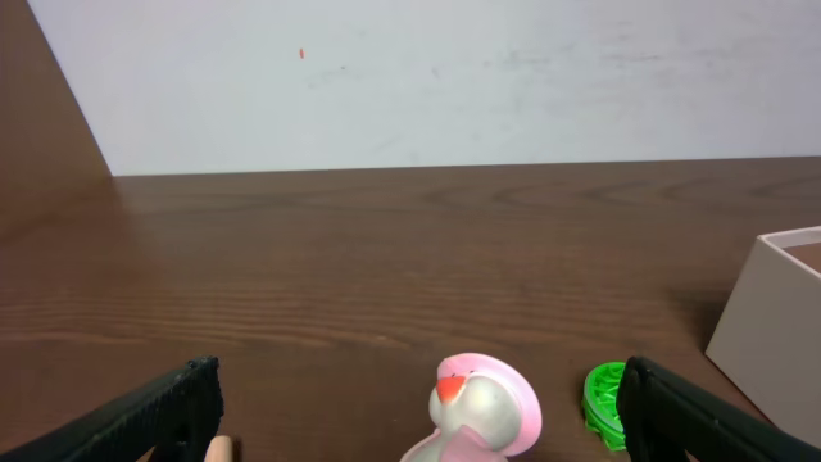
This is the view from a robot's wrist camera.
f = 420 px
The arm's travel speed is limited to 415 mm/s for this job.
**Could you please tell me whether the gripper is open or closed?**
The gripper is open, with a wide gap between its two black fingers.

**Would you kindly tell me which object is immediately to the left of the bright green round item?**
The toy bird in a pink hat

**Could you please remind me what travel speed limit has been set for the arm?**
415 mm/s

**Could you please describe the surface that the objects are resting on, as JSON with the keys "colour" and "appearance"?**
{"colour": "dark brown", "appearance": "wood grain"}

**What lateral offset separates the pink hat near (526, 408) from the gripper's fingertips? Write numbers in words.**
Six centimetres right.

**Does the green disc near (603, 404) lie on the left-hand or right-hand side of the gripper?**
Right.

